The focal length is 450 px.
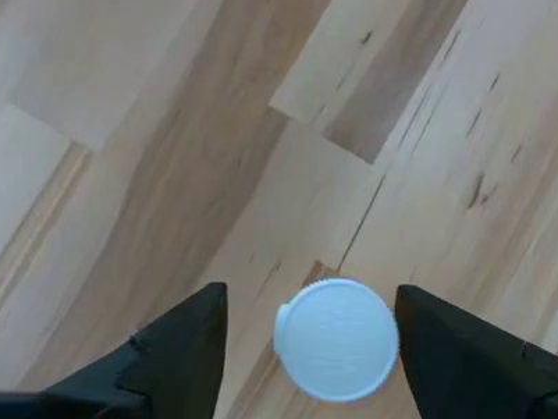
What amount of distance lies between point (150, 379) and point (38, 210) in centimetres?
14.3

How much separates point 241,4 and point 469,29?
0.305 ft

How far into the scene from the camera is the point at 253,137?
0.599ft

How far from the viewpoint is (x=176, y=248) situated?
17.8 centimetres

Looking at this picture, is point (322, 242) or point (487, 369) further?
point (322, 242)

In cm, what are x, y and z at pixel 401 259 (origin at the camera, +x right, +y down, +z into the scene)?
(4.8, 2.0, 17.5)

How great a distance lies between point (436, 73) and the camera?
7.16 inches

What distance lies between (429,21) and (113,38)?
0.129m

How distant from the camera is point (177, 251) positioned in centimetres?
17.8

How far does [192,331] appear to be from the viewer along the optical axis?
0.076 metres

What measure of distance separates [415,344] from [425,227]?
9.1cm

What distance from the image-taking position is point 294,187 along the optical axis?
0.180m

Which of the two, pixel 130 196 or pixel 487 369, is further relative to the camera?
pixel 130 196

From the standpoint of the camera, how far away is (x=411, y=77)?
182 mm

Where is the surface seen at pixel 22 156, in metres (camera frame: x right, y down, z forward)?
(-0.103, -0.021, 0.182)

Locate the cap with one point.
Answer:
(337,338)

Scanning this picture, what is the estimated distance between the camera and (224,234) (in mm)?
179

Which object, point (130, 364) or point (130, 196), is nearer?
point (130, 364)
